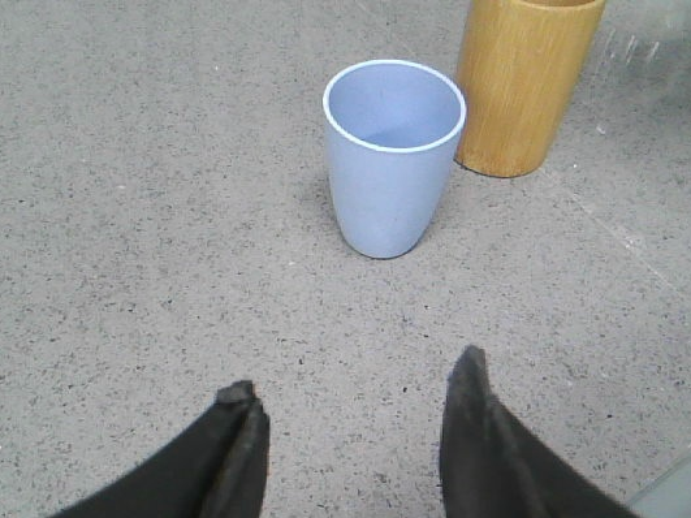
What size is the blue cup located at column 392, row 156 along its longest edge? 0.119 m
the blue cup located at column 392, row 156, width 0.070 m
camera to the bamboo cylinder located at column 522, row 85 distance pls 0.409 m
